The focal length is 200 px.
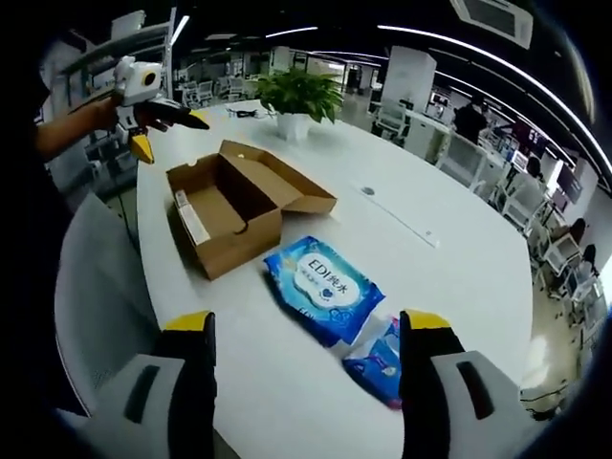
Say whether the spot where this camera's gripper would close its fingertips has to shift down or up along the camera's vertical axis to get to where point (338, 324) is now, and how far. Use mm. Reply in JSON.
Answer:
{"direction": "down", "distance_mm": 78}

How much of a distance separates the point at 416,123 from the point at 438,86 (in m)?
3.70

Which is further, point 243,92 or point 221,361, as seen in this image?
point 243,92

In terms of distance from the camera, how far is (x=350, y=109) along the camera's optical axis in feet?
16.21

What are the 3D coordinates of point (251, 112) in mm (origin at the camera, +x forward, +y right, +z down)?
(1083, -343, -719)

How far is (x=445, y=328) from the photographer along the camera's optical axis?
0.07m

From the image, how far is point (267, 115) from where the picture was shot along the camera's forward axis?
1.14m

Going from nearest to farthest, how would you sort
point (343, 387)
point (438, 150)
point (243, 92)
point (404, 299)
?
point (343, 387)
point (404, 299)
point (438, 150)
point (243, 92)

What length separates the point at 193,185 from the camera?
1.552ft

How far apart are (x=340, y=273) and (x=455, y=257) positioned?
1.120 feet

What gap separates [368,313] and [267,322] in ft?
0.49

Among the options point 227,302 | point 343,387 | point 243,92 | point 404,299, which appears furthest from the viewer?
point 243,92

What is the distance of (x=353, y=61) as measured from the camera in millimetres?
4436

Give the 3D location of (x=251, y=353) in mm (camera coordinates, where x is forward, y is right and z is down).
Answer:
(240, -78, 180)

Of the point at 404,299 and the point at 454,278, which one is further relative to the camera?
the point at 454,278

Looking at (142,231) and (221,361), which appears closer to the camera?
(221,361)

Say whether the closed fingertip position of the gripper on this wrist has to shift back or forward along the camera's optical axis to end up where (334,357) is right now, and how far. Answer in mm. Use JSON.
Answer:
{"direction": "forward", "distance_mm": 120}

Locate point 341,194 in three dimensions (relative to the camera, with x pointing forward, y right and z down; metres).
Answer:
(0.542, 0.096, -0.090)

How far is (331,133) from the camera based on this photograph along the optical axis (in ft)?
3.10

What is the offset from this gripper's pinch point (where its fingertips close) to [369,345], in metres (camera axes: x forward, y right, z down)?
(0.097, 0.072, 0.101)

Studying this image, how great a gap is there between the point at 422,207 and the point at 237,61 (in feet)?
22.45

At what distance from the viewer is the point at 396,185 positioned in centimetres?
62.3

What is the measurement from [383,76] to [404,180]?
5.68m

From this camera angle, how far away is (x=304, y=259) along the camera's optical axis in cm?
33.0

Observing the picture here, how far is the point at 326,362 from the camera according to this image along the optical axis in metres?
0.24

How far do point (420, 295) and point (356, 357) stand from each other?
0.632 ft

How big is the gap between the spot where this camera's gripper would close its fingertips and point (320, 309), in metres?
0.15
